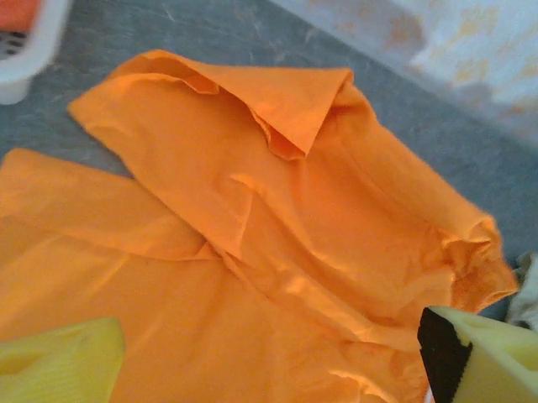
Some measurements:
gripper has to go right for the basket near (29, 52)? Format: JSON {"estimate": false}
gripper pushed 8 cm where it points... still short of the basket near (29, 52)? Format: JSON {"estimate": true}
